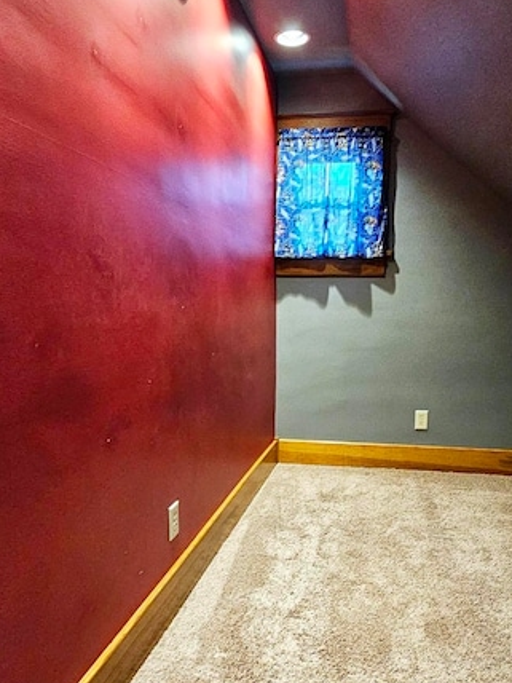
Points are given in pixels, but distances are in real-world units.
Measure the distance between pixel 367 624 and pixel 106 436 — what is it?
40.6 inches

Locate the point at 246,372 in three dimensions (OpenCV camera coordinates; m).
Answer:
(-0.04, 0.19, 2.64)

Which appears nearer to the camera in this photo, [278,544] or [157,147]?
[157,147]

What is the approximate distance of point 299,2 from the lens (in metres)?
2.51

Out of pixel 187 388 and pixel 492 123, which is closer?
pixel 187 388

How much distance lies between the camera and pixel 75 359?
3.95 ft

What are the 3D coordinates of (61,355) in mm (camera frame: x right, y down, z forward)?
(-416, 43, 1152)

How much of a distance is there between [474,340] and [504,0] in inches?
74.3

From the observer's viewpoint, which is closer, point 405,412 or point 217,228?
point 217,228

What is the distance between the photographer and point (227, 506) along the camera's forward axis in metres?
2.25

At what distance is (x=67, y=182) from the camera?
3.94ft

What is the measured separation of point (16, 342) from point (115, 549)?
651mm

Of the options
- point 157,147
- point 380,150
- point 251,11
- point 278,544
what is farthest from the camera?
point 380,150

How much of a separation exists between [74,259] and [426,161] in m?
2.50

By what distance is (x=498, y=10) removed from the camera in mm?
1610

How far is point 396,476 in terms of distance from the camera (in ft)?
9.81

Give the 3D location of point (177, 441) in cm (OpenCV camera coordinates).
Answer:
(-26, 36, 177)

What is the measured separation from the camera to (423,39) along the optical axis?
2121 mm

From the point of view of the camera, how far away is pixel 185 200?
1.85m

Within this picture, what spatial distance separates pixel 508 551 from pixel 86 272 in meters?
1.94

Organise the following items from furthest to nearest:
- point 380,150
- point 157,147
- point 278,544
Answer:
point 380,150 > point 278,544 > point 157,147

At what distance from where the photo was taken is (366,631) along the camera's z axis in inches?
59.7

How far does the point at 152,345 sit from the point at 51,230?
1.70ft
